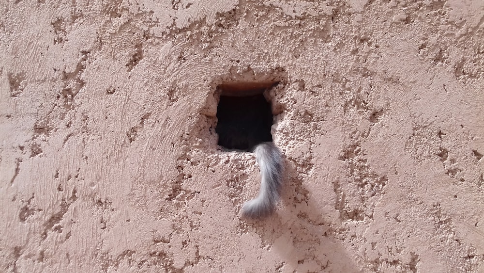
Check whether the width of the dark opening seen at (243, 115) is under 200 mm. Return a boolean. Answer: True
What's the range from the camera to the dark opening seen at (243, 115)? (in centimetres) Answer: Its depth is about 80.7 cm.
